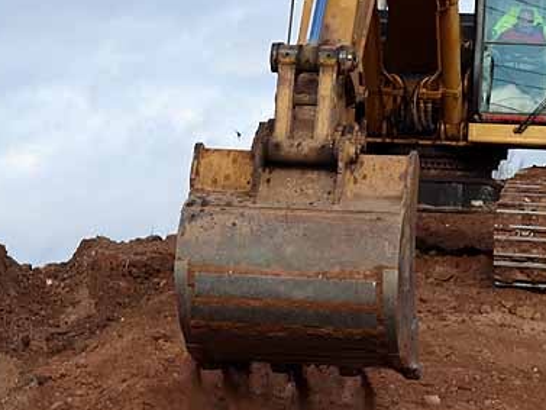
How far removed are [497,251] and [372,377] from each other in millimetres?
4063

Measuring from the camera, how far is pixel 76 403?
15123 mm

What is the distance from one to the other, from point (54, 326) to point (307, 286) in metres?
7.76

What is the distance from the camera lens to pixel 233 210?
12.2m

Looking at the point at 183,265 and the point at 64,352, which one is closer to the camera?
the point at 183,265

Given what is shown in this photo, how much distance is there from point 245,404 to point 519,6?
7.84m

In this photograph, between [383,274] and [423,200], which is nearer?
[383,274]

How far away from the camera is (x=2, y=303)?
67.5ft

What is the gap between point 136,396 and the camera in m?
14.8

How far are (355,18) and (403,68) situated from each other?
6.47 m

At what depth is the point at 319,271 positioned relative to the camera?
39.2 ft

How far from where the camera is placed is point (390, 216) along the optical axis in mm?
12020

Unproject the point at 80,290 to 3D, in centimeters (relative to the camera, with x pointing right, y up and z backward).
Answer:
(-202, -90, -2084)

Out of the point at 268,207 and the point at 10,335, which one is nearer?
the point at 268,207

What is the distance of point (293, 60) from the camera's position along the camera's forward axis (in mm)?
13078

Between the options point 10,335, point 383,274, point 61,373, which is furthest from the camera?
point 10,335

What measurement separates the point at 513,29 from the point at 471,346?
412 cm

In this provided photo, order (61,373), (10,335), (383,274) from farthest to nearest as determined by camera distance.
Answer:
(10,335) → (61,373) → (383,274)

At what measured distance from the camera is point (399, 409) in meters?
15.8

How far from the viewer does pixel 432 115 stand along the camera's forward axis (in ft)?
67.3

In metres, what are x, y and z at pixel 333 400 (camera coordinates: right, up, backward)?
(0.48, -1.53, -15.39)

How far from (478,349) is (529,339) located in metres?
0.88

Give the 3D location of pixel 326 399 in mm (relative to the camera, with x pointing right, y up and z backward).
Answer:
(418, -1515, -15316)
